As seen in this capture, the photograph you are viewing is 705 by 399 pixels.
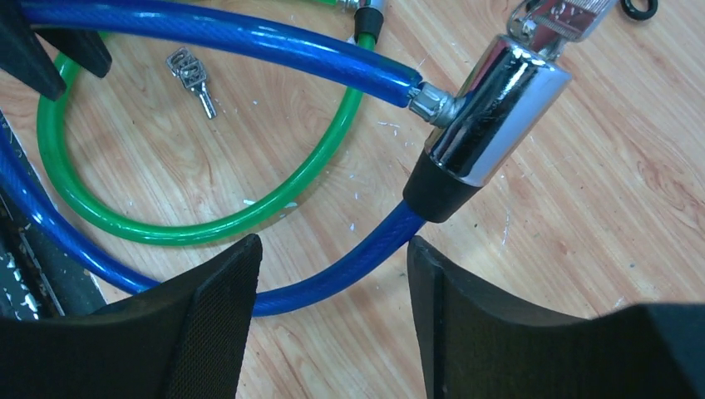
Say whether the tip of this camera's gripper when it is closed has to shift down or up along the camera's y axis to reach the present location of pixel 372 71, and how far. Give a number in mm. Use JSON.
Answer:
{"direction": "up", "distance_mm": 57}

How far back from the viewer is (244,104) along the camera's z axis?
9.68 inches

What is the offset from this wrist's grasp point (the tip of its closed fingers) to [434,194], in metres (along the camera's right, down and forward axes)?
(0.036, -0.020, -0.024)

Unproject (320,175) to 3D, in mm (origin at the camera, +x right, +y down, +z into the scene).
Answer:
(-19, -14, 239)

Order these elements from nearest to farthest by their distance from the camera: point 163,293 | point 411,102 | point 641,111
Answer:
point 163,293
point 411,102
point 641,111

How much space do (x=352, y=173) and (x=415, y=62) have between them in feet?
0.33

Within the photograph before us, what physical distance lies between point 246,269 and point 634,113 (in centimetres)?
32.0

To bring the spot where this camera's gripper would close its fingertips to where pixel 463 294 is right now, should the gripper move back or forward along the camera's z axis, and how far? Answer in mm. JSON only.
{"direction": "back", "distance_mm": 66}

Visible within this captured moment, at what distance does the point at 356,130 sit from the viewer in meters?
0.25

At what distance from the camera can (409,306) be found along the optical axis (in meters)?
0.23

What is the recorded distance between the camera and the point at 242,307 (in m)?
0.12

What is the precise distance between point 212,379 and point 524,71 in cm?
12.0

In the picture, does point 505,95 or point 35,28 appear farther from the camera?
point 35,28

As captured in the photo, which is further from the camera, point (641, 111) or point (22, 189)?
point (641, 111)

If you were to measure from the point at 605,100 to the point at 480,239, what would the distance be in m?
0.16

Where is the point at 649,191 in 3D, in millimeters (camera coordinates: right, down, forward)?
(225, -4, 265)

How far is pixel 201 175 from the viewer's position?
9.07 inches

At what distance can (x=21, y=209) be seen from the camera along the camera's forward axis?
20.2 cm

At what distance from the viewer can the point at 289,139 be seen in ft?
0.80

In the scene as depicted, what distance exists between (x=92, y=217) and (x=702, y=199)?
423mm

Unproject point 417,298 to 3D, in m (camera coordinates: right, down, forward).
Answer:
(0.024, 0.035, 0.124)

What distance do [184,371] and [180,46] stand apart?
0.24 m

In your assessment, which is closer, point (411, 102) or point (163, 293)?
point (163, 293)

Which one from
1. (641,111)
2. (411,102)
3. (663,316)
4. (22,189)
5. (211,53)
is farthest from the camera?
(641,111)

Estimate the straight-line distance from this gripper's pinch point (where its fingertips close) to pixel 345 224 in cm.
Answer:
8.4

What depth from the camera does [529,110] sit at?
10.5cm

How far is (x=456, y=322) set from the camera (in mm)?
81
